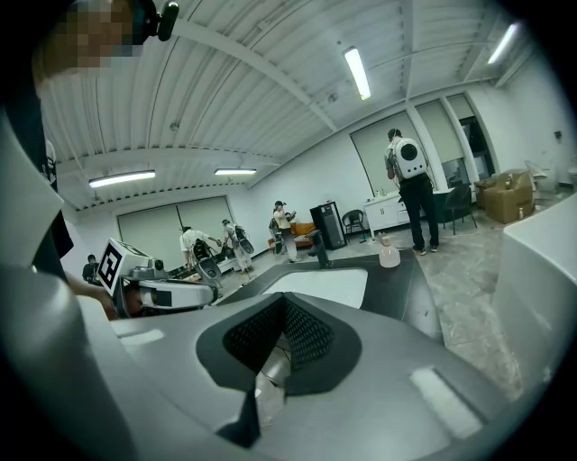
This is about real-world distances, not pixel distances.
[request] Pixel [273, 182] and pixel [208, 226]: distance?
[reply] 2612 mm.
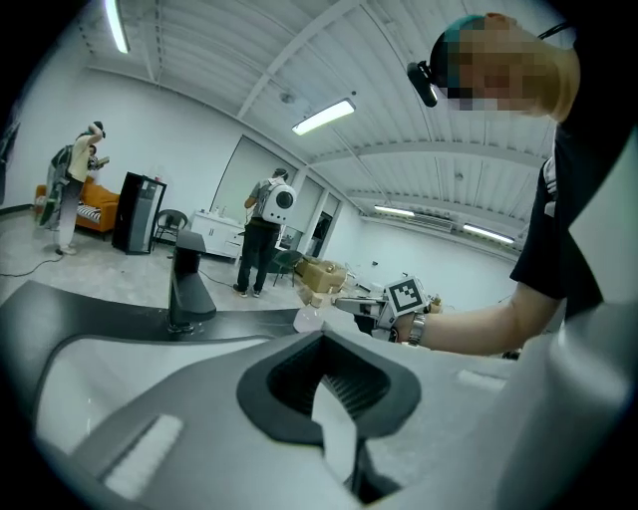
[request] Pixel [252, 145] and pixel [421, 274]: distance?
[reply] 5255 mm.
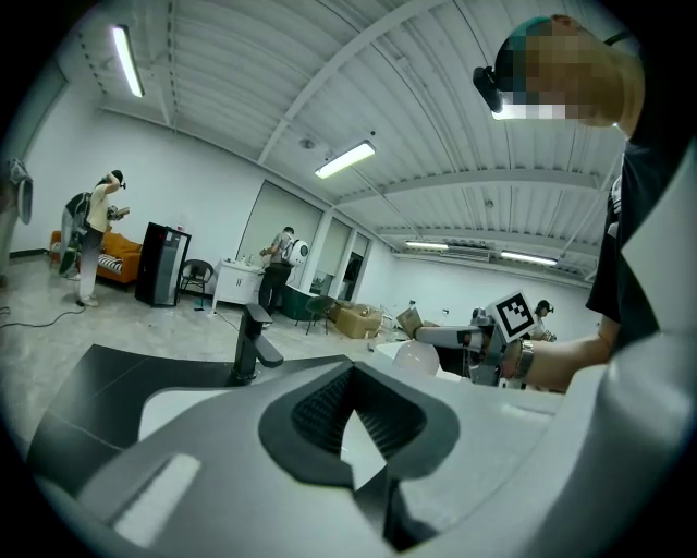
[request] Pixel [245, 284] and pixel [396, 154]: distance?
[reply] 2995 mm.
